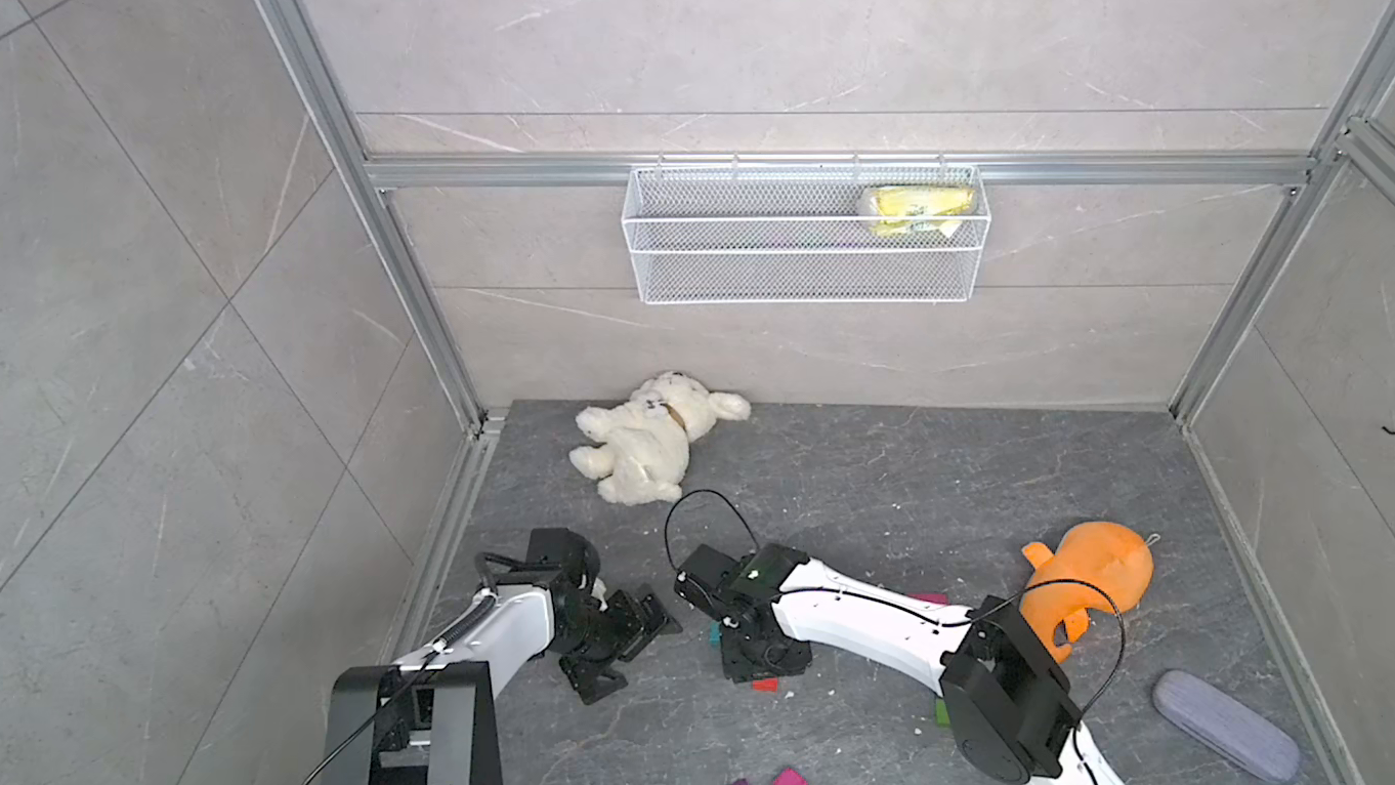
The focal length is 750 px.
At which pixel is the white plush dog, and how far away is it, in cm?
(636, 454), 104.3 cm
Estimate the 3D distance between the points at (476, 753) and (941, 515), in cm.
76.7
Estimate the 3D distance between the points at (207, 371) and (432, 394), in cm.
46.3
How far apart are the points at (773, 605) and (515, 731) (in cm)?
43.0
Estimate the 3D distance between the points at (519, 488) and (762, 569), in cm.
58.4
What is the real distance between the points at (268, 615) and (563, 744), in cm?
34.8
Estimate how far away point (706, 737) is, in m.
0.892
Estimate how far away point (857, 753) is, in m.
0.877
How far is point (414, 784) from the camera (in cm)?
46.6
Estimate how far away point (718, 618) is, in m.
0.787
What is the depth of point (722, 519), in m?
1.097
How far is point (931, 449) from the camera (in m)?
1.187
